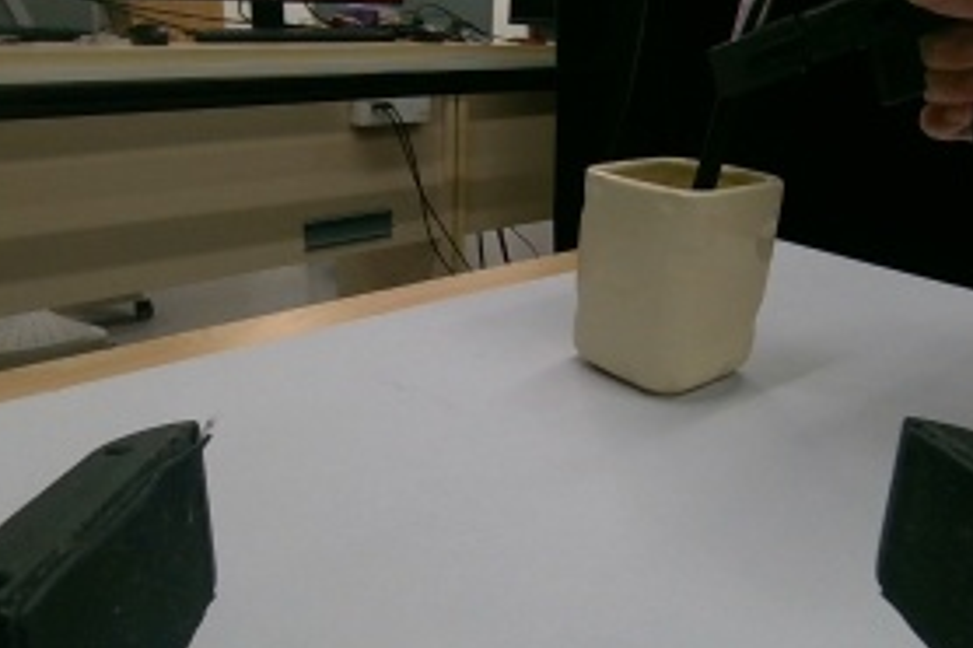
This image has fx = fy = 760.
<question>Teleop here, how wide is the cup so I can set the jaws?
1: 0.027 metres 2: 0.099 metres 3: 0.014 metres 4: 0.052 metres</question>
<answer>2: 0.099 metres</answer>
